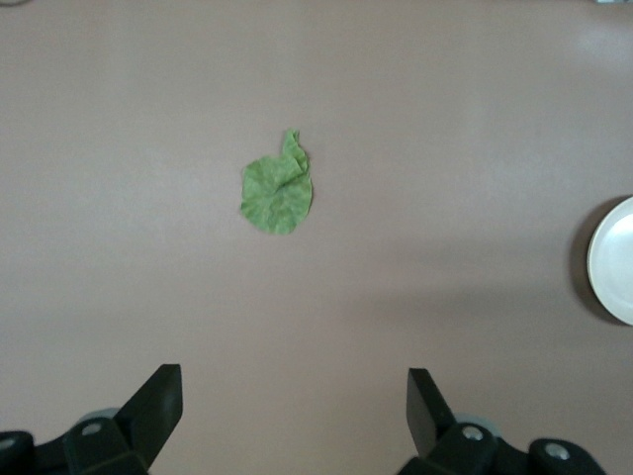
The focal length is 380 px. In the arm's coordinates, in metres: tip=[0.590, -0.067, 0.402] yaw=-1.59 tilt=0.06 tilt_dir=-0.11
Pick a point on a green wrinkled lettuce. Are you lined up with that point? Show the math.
Green wrinkled lettuce: at (278, 183)
Spot straight below the gripper: (312, 275)
Gap right in the picture ~ -0.045 m
Gap up in the picture ~ 0.135 m
Picture right, in the arm's axes = (cos(yaw), sin(yaw)) = (cos(-1.59), sin(-1.59)) = (-0.019, -1.000)
Picture up, in the arm's axes = (-sin(yaw), cos(yaw)) = (1.000, -0.019)
Move = gap right * picture right + gap up * picture up = -0.045 * (-0.019, -1.000) + 0.135 * (1.000, -0.019) = (0.136, 0.042) m
New position = tip + move = (0.590, -0.067) + (0.136, 0.042) = (0.726, -0.025) m
Distance to move = sqrt(0.136**2 + 0.042**2) = 0.142 m
Lined up (within 0.02 m)? 0.142 >= 0.02, so no
